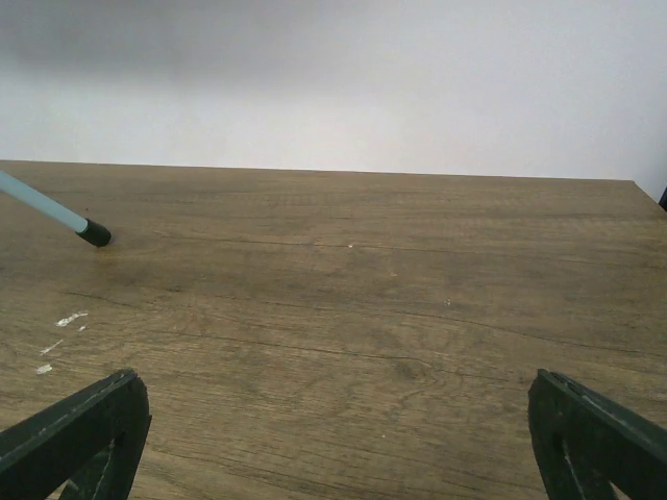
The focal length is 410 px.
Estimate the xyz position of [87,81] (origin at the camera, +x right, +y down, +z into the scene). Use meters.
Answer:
(-0.302, -0.208, 0.497)

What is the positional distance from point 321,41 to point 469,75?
16.0cm

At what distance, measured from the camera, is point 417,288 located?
313mm

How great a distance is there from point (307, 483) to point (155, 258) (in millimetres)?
241

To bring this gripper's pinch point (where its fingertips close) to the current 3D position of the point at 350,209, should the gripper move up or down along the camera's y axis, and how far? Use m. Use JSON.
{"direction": "up", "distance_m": 0.076}

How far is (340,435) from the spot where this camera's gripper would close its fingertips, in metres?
0.14

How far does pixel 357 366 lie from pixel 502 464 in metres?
0.09

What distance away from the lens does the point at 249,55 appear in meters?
0.45

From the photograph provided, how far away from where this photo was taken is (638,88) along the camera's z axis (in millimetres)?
407

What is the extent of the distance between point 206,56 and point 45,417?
0.47m

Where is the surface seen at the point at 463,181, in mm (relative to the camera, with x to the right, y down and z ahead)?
(152, -79, 469)

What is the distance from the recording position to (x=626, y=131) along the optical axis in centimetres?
43.1

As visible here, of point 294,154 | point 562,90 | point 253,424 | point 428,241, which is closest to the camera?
point 253,424

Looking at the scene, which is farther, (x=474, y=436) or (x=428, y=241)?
(x=428, y=241)

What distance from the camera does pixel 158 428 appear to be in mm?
220

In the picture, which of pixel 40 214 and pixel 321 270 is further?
pixel 40 214

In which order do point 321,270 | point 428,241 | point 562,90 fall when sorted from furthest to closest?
1. point 562,90
2. point 428,241
3. point 321,270

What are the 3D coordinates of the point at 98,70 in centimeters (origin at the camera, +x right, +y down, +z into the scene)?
(-28.1, -21.7, 48.6)

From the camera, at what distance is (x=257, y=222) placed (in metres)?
0.41

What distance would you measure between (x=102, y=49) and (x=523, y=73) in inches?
18.63

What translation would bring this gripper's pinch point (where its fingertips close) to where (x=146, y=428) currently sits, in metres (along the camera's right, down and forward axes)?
(-0.046, 0.008, 0.001)

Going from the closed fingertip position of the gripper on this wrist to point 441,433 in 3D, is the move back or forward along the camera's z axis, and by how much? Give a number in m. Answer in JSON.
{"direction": "forward", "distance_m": 0.117}

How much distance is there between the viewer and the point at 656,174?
450 millimetres

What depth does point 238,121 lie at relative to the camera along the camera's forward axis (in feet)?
1.62

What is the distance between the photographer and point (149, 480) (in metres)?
0.20

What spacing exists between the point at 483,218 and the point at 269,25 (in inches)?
11.82

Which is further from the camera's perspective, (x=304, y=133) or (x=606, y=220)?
(x=304, y=133)
